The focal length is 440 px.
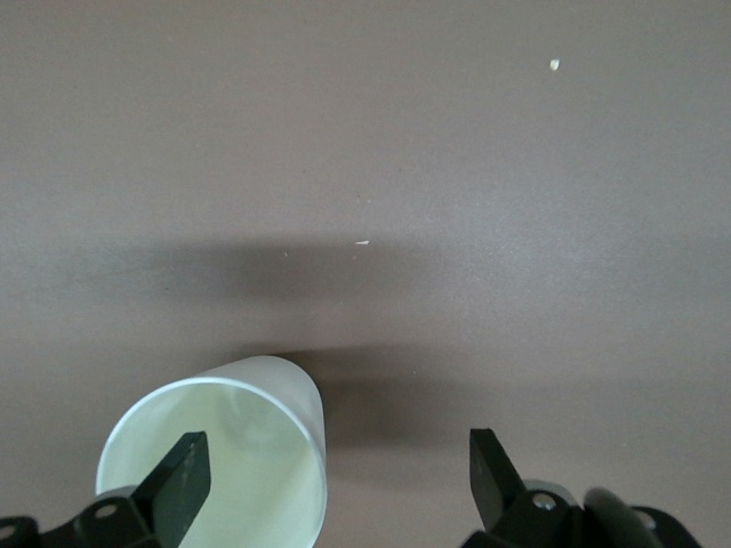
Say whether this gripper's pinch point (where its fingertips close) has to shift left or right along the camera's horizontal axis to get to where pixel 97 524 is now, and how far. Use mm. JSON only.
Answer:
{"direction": "left", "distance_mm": 50}

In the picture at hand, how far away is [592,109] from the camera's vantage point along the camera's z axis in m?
0.211

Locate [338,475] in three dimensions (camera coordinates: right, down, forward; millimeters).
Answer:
(-15, 102, 225)

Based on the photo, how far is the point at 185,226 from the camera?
225 mm

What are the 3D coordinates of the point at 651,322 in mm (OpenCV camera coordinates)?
(138, 23, 213)

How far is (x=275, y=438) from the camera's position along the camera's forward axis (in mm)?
226

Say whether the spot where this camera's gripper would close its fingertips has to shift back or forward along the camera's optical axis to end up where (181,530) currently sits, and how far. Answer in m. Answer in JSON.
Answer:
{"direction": "back", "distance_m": 0.038}

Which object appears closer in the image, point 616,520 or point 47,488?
point 616,520

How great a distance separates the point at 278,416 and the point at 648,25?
0.861 feet

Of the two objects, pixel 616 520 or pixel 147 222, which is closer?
pixel 616 520

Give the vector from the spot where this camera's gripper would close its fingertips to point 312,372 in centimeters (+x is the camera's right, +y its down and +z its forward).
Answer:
(-1.8, -1.1, 6.0)

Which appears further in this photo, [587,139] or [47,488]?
[47,488]

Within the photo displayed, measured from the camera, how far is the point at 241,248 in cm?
22.4

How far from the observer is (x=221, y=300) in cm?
22.5

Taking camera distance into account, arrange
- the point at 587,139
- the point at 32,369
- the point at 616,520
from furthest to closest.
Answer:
the point at 32,369 > the point at 587,139 > the point at 616,520

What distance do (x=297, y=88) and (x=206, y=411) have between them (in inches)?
6.59

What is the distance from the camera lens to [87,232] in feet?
0.748

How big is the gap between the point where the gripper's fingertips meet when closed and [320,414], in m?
0.039

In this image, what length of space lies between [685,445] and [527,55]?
0.676 feet

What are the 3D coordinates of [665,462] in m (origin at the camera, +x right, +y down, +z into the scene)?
(0.146, 0.092, 0.215)

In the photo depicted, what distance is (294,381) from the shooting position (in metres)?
0.188

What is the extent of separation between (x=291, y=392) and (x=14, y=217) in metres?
0.183

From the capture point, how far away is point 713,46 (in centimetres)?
20.7

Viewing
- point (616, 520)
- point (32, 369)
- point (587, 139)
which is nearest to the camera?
point (616, 520)

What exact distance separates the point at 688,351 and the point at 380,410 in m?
0.153

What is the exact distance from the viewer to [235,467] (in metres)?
0.213

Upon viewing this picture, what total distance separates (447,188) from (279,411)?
0.140 m
